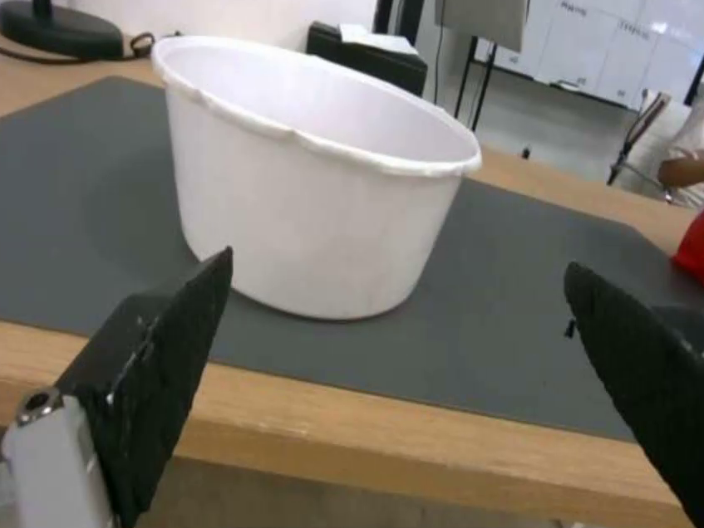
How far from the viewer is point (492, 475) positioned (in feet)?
0.704

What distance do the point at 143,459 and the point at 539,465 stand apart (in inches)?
8.41

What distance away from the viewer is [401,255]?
25.2cm

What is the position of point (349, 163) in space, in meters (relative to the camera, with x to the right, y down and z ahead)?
(-0.001, -0.038, 0.203)

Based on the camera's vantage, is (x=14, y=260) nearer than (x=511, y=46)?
Yes

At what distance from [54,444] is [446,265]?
0.330m

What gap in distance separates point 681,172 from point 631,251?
1.536m

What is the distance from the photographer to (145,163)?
1.192 feet

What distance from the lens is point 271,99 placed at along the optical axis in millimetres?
376

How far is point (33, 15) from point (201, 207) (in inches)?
19.57

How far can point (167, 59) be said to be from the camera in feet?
0.868

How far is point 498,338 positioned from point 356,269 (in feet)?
0.422

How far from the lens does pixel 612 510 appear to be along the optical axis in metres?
0.226

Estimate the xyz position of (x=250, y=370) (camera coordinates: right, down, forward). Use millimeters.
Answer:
(-55, 44, 221)

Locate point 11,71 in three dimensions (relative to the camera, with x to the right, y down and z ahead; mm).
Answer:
(-368, -156, 444)

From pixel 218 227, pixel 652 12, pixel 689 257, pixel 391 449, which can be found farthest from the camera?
pixel 652 12

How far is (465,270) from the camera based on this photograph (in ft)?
1.210

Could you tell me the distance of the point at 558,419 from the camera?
9.88 inches

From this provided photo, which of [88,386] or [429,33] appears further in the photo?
[429,33]

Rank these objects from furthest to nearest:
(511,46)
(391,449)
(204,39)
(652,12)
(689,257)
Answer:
(652,12) → (511,46) → (689,257) → (204,39) → (391,449)

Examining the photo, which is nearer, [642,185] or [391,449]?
[391,449]

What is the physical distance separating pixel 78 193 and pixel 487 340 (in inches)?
12.36

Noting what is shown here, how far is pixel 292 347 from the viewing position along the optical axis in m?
0.240
